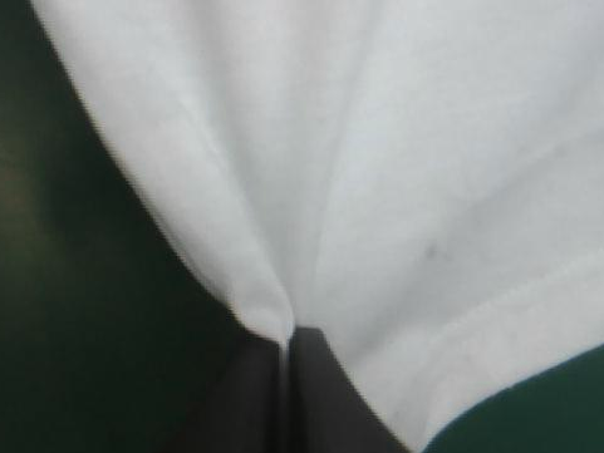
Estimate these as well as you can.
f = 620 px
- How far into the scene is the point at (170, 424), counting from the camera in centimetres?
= 15.2
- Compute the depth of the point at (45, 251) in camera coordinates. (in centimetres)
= 13.4
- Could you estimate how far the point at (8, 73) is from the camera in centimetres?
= 12.0
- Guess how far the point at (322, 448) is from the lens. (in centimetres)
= 7.8
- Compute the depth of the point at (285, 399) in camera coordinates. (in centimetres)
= 11.1
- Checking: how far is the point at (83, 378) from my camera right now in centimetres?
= 14.5
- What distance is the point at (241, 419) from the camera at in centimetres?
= 8.4
